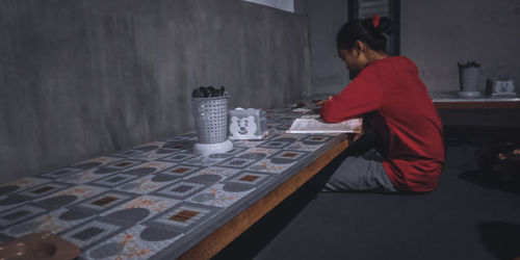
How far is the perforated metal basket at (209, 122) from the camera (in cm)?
112.2
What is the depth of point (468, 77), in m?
2.512
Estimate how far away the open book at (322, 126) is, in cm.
152.2
